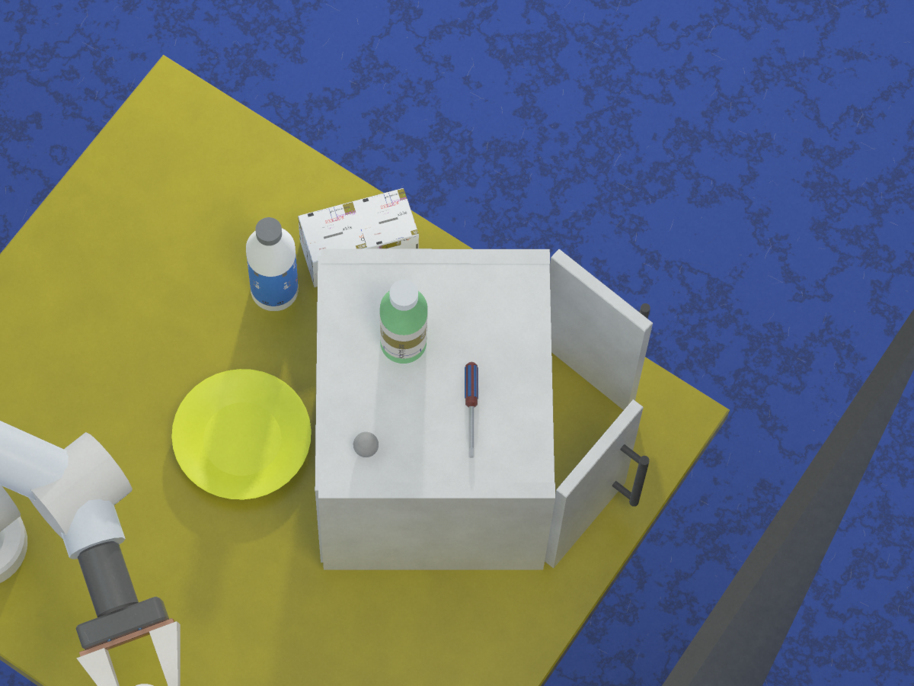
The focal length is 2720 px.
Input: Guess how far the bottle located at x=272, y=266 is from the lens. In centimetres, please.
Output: 314 cm.
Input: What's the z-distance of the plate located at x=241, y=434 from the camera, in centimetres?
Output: 319 cm.
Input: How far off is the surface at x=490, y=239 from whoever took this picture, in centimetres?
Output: 429 cm.
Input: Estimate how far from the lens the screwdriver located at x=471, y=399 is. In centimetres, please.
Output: 294 cm.
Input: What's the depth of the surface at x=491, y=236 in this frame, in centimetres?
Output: 430 cm.
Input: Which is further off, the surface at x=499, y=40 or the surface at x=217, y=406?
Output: The surface at x=499, y=40.
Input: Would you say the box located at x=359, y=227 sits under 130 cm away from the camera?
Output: No.
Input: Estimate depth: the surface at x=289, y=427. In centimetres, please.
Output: 319 cm.
